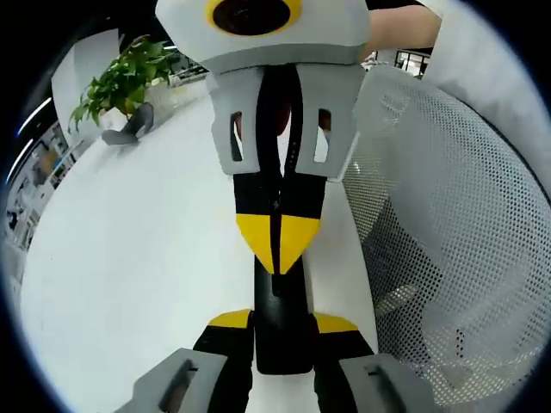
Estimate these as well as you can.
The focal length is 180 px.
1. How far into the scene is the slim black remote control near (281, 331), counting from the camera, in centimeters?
11.4
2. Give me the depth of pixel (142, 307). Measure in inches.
4.7
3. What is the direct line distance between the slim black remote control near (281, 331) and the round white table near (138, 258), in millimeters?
166
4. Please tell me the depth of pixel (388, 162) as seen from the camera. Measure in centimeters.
20.8
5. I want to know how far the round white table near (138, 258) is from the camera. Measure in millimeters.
148
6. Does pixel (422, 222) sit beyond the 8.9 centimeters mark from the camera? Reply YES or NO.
YES
